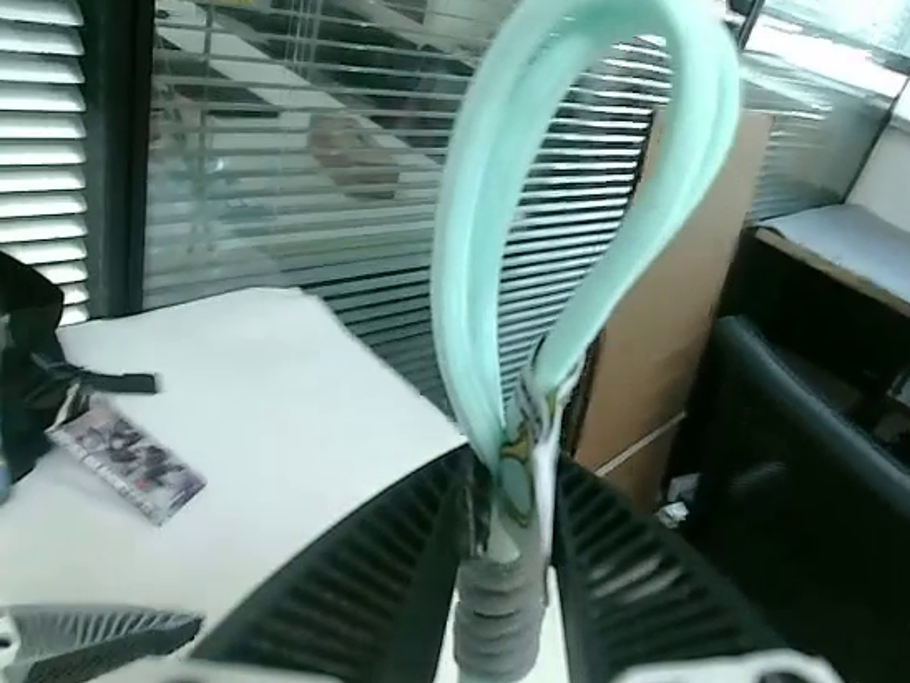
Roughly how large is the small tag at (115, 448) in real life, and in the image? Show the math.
Actual size ≈ 9.9 cm
Edges: (73, 414), (183, 504)
Size in pixels = √((183 − 73)² + (504 − 414)²) = 142 px
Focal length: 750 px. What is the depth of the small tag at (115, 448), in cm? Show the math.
Depth = focal length × actual size ÷ size in pixels = 750 × 9.9 ÷ 142 = 52.3 cm
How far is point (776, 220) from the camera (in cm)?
150.8
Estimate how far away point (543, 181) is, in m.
1.02
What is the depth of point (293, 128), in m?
0.74
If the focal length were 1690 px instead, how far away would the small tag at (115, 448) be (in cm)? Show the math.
Depth = focal length × actual size ÷ size in pixels = 1690 × 9.9 ÷ 142 = 117.8 cm
